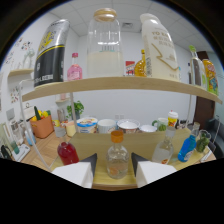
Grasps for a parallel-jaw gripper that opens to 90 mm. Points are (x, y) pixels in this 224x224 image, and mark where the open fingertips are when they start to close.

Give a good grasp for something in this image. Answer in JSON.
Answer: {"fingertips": [[101, 151], [131, 151]]}

